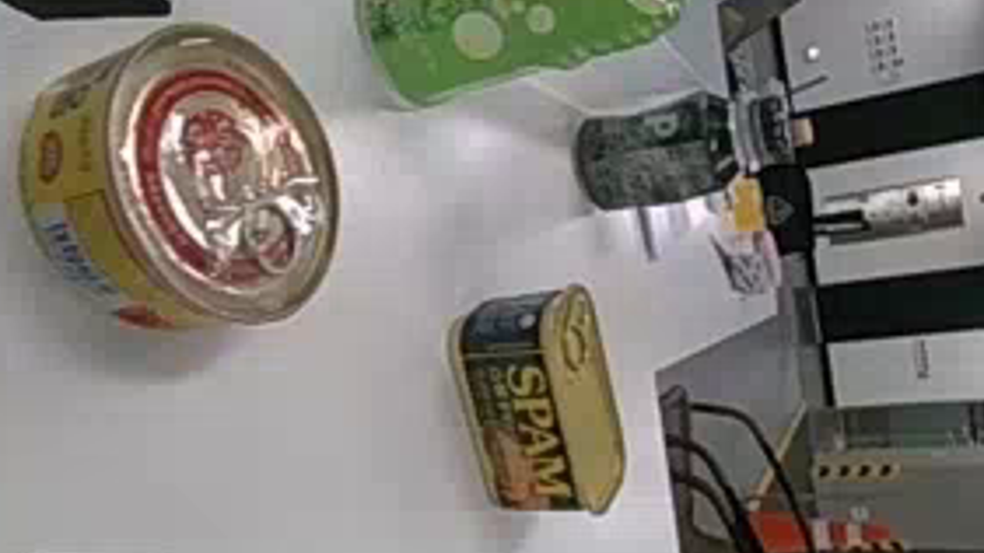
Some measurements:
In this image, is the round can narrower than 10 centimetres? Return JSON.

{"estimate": true}

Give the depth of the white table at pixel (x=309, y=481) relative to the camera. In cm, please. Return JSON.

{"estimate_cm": 24.3}

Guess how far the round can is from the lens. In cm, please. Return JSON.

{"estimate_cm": 18.5}

